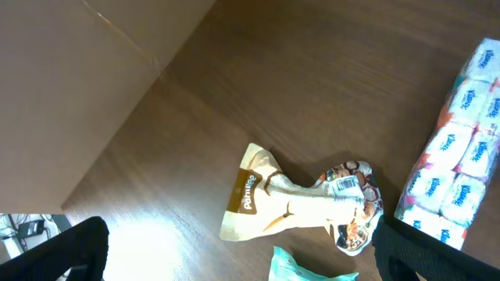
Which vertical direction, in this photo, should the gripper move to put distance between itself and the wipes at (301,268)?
Up.
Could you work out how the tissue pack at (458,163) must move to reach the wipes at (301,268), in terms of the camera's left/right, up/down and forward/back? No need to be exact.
Left 16 centimetres, down 15 centimetres, forward 6 centimetres.
